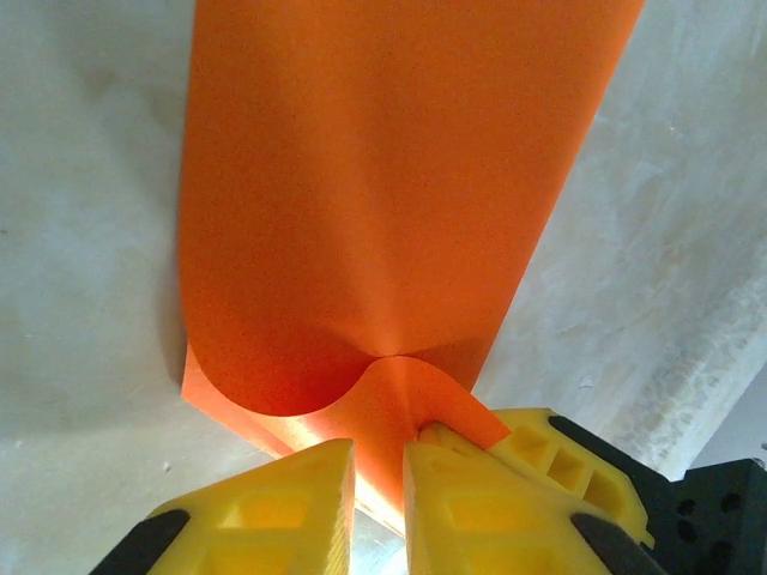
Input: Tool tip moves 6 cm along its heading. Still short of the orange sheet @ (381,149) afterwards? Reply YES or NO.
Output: NO.
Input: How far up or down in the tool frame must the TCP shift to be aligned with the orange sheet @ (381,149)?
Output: Up 5.6 cm.
